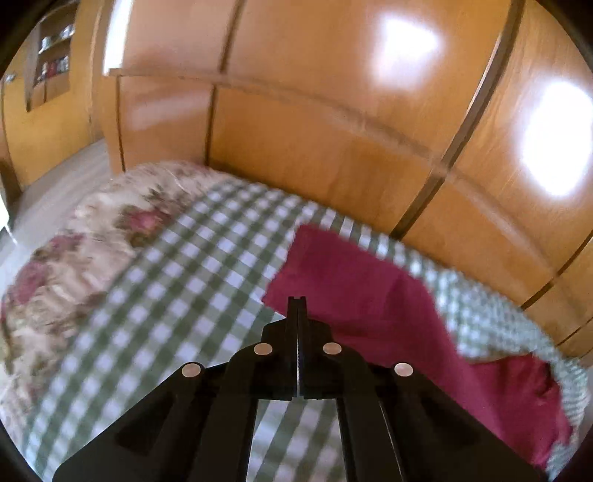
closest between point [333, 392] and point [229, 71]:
point [333, 392]
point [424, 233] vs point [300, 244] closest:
point [300, 244]
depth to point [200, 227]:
0.270 metres
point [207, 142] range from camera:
0.402 metres
